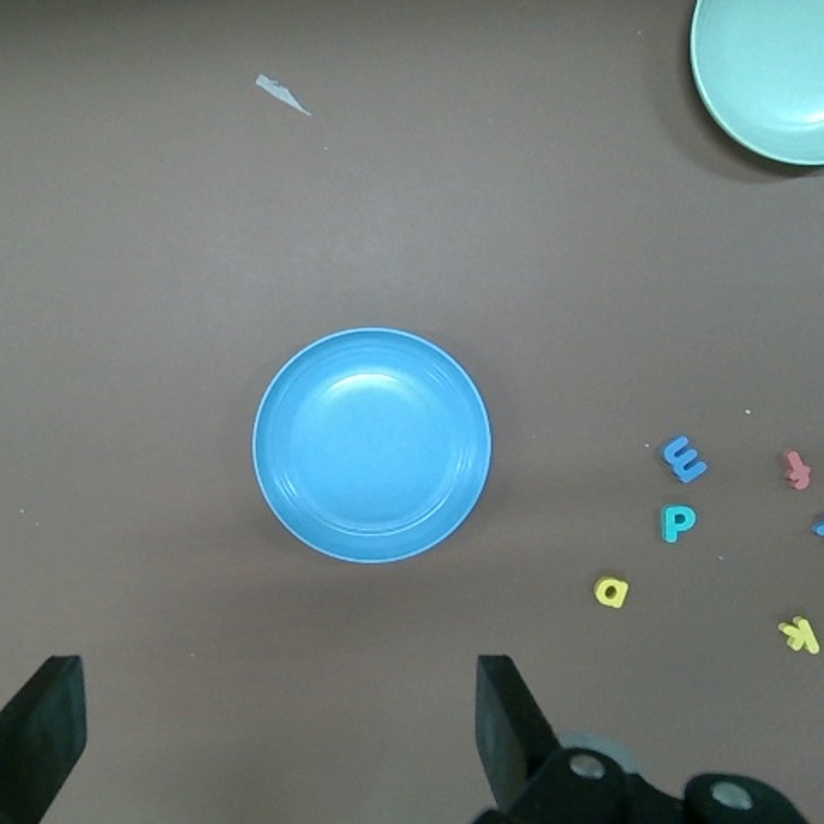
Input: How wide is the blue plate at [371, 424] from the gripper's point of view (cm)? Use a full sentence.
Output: The breadth of the blue plate at [371, 424] is about 19.7 centimeters.
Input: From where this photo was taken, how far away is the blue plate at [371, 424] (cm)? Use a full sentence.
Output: The camera is separated from the blue plate at [371, 424] by 57.0 centimeters.
